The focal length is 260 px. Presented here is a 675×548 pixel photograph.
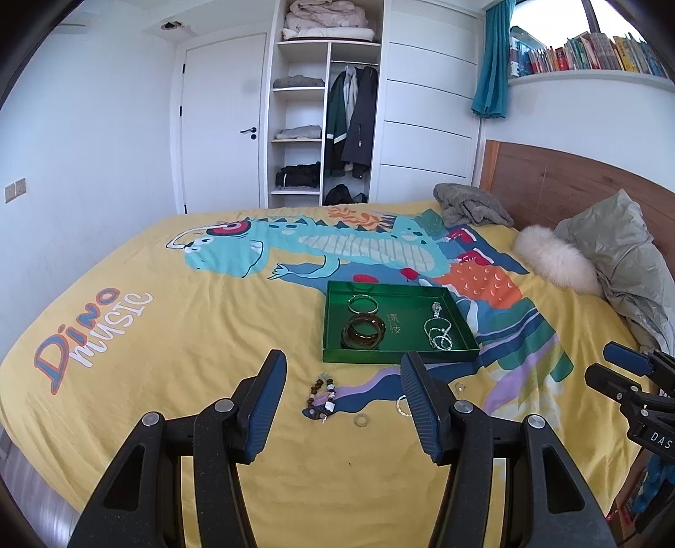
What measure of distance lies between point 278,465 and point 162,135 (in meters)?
2.673

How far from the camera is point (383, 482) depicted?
267 millimetres

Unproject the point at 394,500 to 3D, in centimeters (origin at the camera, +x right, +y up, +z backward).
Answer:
(6.5, -27.2, -24.4)

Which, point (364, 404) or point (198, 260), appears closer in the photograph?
point (364, 404)

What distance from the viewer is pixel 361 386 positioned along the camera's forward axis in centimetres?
40.3

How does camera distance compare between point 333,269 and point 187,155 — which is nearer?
point 333,269

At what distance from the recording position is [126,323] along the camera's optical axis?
450 millimetres

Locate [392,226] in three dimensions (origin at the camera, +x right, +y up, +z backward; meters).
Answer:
(0.209, 0.257, -1.074)

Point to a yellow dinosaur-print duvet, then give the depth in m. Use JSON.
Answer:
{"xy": [177, 329], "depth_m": 0.468}

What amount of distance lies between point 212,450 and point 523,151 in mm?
1500

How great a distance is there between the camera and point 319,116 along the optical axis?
181.6 centimetres

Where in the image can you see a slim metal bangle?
[362,304]

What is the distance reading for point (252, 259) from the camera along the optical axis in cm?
74.0

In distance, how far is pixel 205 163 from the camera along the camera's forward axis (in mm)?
1983

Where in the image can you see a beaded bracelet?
(321, 398)

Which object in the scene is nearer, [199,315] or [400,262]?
[199,315]

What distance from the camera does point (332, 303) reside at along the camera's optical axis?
590 mm

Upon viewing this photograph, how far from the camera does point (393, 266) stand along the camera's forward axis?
0.740 meters

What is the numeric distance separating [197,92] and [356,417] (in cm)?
270.2

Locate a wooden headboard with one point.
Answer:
(561, 185)

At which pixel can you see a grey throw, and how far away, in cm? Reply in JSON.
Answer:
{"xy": [468, 207], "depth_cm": 91.9}

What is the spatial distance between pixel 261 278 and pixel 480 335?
0.546 metres
